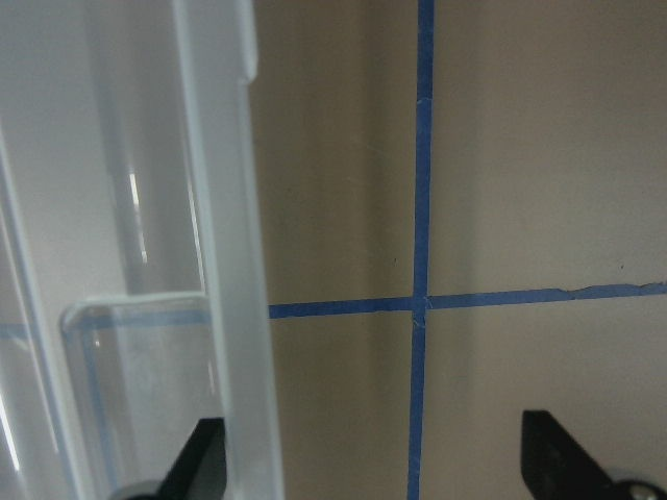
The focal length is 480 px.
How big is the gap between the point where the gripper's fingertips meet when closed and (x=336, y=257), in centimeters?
17.2

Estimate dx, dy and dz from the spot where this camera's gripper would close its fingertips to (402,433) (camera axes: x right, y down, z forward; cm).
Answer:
(3.9, 8.2, 20.7)

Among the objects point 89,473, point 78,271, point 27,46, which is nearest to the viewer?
point 27,46

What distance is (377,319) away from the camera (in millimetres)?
339

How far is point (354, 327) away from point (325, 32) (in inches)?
7.53

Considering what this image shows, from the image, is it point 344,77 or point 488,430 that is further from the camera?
point 488,430

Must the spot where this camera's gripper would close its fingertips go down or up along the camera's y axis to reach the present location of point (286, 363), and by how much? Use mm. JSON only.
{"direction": "down", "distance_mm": 22}

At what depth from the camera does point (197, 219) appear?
0.307 m

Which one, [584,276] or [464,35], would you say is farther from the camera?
[584,276]

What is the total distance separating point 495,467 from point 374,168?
259 mm

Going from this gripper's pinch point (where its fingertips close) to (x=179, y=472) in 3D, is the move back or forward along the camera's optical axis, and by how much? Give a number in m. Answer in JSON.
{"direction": "back", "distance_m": 0.046}

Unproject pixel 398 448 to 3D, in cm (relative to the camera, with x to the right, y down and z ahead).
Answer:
(4.8, 15.2, 37.1)

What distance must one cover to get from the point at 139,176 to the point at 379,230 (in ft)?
0.508

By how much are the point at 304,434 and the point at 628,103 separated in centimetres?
32.0

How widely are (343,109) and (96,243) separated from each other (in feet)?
0.575

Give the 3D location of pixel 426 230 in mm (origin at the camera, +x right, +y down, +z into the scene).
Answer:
(61, -13, 326)

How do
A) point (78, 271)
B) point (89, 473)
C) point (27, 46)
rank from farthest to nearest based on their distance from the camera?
point (89, 473)
point (78, 271)
point (27, 46)

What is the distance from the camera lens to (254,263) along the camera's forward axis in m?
0.319

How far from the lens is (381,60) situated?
29.3 cm

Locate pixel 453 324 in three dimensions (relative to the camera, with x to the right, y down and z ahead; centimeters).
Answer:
(8.4, 5.3, 34.7)

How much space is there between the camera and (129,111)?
11.24 inches

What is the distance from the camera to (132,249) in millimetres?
307

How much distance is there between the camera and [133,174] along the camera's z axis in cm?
29.5

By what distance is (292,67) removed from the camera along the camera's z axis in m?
0.289

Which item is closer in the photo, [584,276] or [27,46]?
[27,46]

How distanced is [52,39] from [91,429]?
9.99 inches

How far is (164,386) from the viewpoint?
0.335 m
